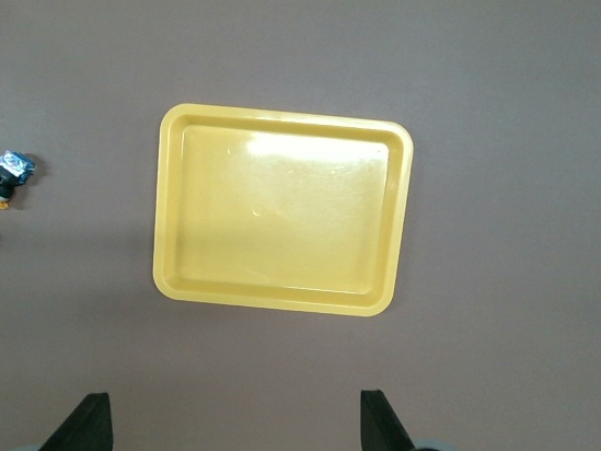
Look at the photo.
- width of the yellow tray?
Options: 0.33 metres | 0.62 metres
- 0.33 metres
